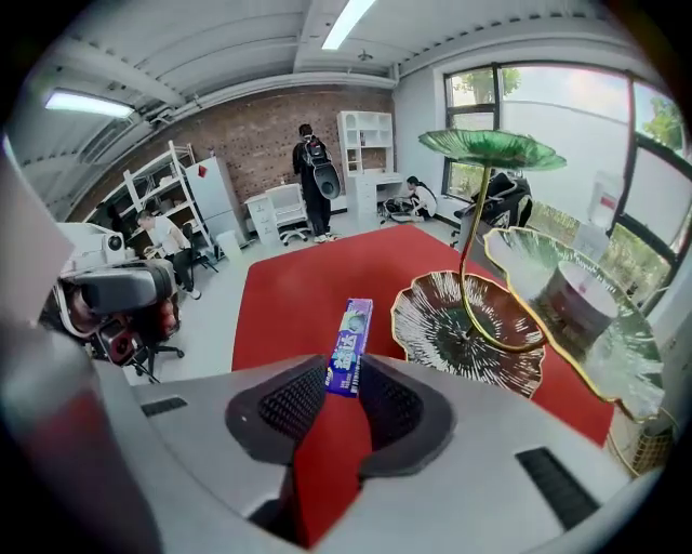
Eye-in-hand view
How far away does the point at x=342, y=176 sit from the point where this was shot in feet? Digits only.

10.0

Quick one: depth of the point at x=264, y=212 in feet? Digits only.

7.7

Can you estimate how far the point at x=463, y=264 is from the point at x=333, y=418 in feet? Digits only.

0.9

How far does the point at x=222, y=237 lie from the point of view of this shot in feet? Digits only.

6.9

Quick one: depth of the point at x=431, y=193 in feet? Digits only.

8.3

